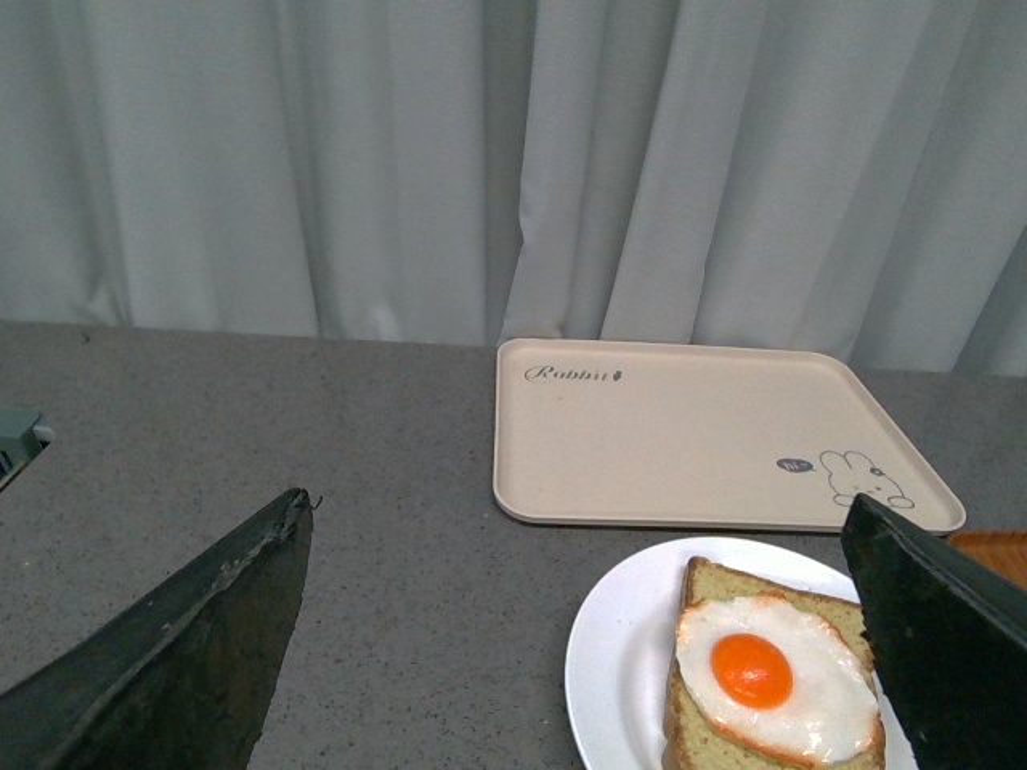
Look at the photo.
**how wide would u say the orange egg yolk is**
4.1 centimetres

